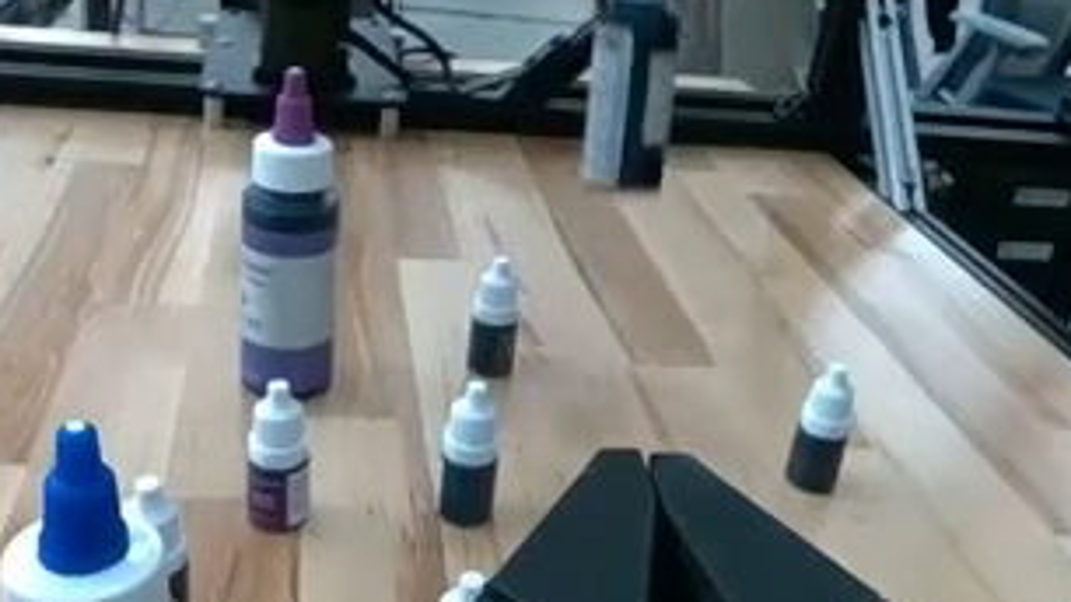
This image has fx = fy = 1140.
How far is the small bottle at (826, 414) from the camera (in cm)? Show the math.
Real span ≈ 4.8 cm
Edge pixels: (805, 491), (841, 366)
Span in pixels = sqrt((841 - 805)^2 + (491 - 366)^2) = 130 px
Distance from the camera = focal length * real span / span in pixels = 1140 * 4.8 / 130 = 42.1 cm
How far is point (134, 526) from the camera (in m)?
0.20
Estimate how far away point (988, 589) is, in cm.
37.7
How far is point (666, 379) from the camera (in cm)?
47.7
